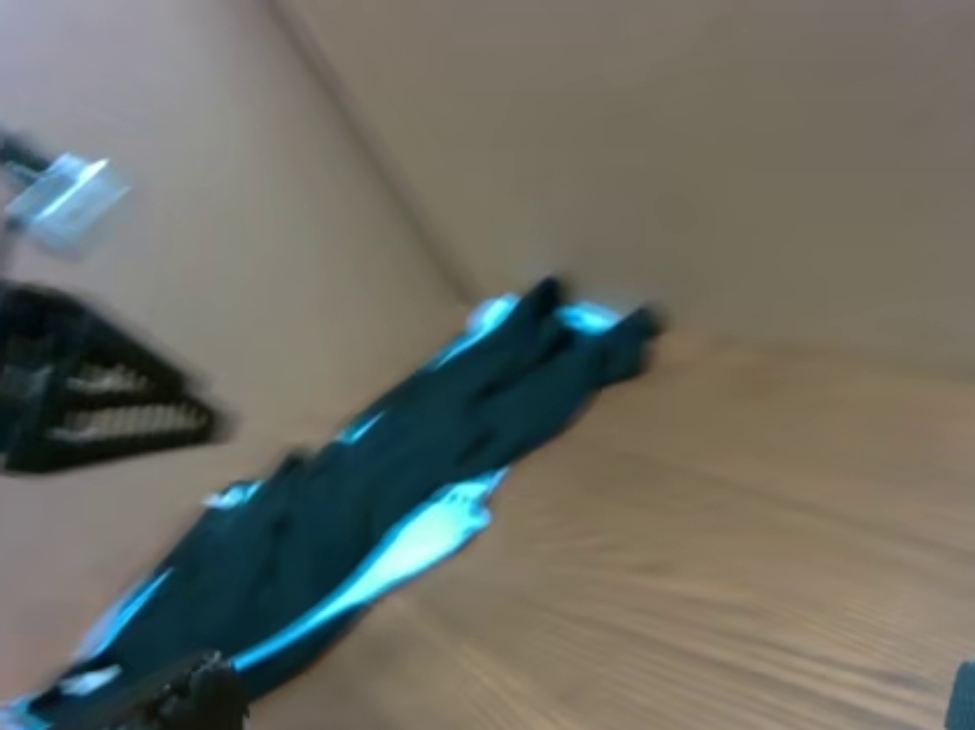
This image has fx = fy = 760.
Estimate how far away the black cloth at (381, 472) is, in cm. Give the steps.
Actual span: about 59.7 cm
Edge pixels: (37, 718), (578, 332)
Span in pixels = sqrt((578 - 37)^2 + (718 - 332)^2) = 665 px
Distance from the camera = focal length * actual span / span in pixels = 760 * 59.7 / 665 = 68.2 cm
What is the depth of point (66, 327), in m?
0.325
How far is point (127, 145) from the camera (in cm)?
81.8
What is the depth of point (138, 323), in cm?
86.1
